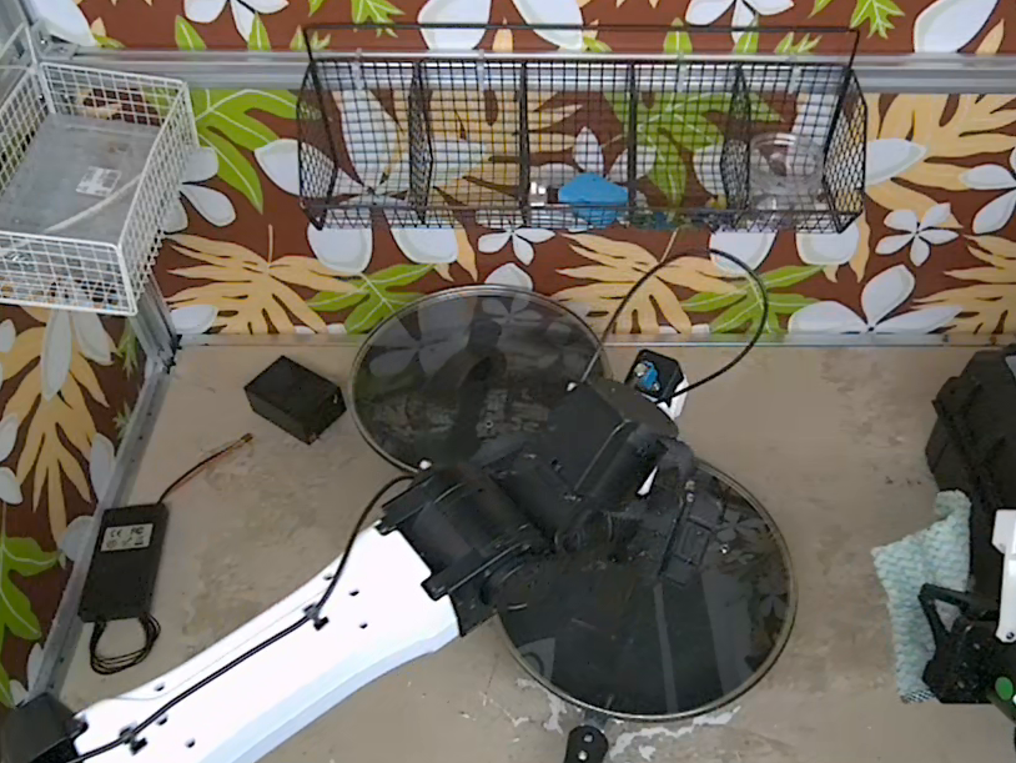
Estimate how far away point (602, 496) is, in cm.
52.7
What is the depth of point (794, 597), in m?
0.894
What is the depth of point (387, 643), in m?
0.455
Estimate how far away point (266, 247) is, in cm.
116.0
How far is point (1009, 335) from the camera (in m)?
1.268
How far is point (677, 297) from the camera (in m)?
1.224
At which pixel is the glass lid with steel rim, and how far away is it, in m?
(603, 627), 0.777 m
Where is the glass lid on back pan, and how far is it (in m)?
(456, 383), 0.954 m
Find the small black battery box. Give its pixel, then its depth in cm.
(291, 396), 113.1 cm
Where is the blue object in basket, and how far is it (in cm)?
(591, 195), 95.9 cm
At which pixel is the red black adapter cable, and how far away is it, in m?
(102, 667), 0.927 m
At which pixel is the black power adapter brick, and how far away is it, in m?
(121, 578), 0.985 m
